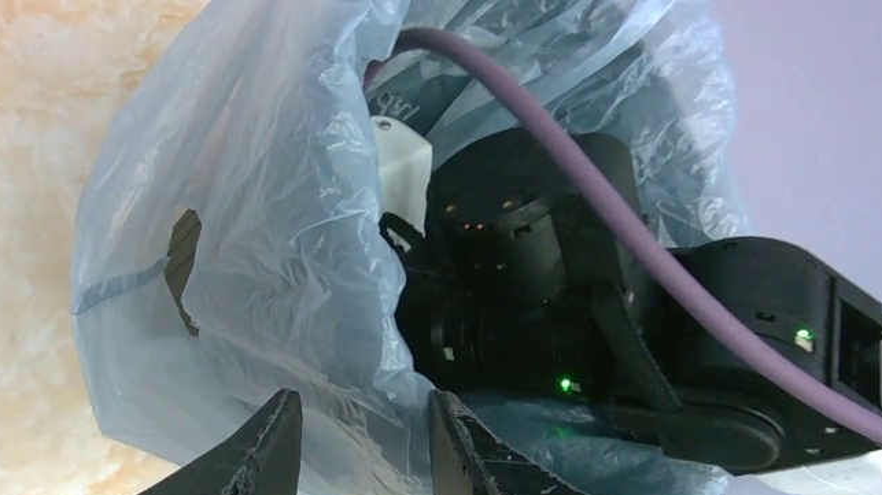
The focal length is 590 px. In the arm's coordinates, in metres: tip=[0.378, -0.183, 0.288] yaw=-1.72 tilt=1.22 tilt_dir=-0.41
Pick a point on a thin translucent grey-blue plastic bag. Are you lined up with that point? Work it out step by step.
Thin translucent grey-blue plastic bag: at (295, 316)
Where the gripper would land if lowered straight down: (107, 456)
Offset right in the image ≈ -0.016 m (measured in the arm's xy plane; from this camera angle, the point appears right of the landing spot)
Offset up in the image ≈ 0.022 m
Image right, in the arm's axes = (cos(yaw), sin(yaw)) = (cos(-1.72), sin(-1.72)) = (-0.149, -0.989)
Image up, in the arm's axes = (-sin(yaw), cos(yaw)) = (0.989, -0.149)
Move = offset right × image right + offset up × image up = -0.016 × (-0.149, -0.989) + 0.022 × (0.989, -0.149) = (0.024, 0.013) m
Goal = tip + move = (0.378, -0.183) + (0.024, 0.013) = (0.402, -0.170) m
Length of the move = √(0.024² + 0.013²) = 0.027 m
Lined up (within 0.02 m)? 0.027 ≥ 0.02, so no
